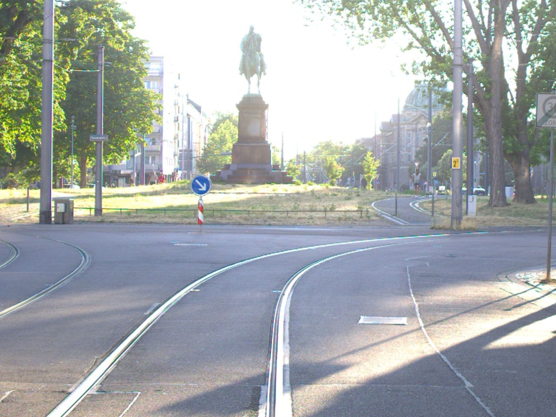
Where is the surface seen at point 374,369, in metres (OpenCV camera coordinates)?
(0.82, 1.36, 12.38)

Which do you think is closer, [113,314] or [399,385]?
[399,385]

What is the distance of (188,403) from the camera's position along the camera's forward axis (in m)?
10.4

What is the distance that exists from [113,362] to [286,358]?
1.66 m

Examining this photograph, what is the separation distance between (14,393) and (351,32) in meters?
48.3

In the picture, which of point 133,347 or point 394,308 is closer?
point 133,347

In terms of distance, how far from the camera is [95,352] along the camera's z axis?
43.4 feet

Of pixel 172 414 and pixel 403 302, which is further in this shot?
pixel 403 302

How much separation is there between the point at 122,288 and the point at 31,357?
791 cm

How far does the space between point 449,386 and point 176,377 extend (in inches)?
85.9

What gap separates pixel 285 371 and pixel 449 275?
44.8 ft

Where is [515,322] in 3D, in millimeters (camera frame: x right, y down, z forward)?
(2757, 1321, 16925)

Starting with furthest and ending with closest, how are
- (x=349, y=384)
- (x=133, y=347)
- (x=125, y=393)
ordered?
(x=133, y=347) > (x=349, y=384) > (x=125, y=393)

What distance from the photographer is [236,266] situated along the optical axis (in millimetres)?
27239

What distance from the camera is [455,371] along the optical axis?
40.6 ft

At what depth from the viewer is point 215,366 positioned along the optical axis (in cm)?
1247

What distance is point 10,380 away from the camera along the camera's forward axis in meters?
11.3

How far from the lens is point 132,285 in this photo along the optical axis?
21.6 metres

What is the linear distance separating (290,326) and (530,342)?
9.17 feet

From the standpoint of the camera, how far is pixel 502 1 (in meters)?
72.9

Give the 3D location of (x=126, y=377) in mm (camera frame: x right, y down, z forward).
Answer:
(-1214, 1351, 11770)

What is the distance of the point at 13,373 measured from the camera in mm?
11773

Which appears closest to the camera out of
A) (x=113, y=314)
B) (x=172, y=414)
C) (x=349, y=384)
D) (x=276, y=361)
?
(x=172, y=414)
